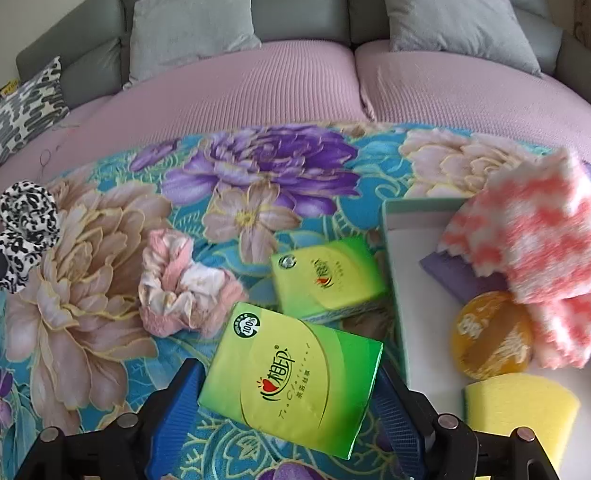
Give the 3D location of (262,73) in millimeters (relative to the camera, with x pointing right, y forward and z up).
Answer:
(-55, 463, 305)

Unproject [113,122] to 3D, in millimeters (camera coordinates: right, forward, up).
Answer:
(-362, 478, 256)

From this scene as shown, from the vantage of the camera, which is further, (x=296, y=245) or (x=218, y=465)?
(x=296, y=245)

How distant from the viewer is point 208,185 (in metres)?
0.27

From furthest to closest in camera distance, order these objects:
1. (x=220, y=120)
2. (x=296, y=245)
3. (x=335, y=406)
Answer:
(x=220, y=120), (x=296, y=245), (x=335, y=406)

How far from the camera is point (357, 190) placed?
235mm

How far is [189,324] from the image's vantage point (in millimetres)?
161

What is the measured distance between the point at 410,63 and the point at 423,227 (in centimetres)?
43.4

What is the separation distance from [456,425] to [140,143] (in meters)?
0.48

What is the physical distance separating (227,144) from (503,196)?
283mm

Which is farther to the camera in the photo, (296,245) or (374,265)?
(296,245)

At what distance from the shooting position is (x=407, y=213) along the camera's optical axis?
192 mm

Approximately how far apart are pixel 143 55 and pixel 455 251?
2.767 ft

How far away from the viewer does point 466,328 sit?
133 mm

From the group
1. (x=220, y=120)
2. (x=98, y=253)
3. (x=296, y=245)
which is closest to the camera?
(x=296, y=245)

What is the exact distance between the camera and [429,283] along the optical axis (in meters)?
0.17

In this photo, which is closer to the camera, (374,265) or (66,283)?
(374,265)

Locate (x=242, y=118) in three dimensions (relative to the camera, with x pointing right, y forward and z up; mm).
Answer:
(-70, 367, 168)

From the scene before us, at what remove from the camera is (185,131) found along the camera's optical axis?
0.37 metres

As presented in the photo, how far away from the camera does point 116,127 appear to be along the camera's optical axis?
45.7cm

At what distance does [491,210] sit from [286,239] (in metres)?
0.14

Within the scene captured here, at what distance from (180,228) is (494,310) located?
23.9cm

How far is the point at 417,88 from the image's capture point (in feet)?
1.25
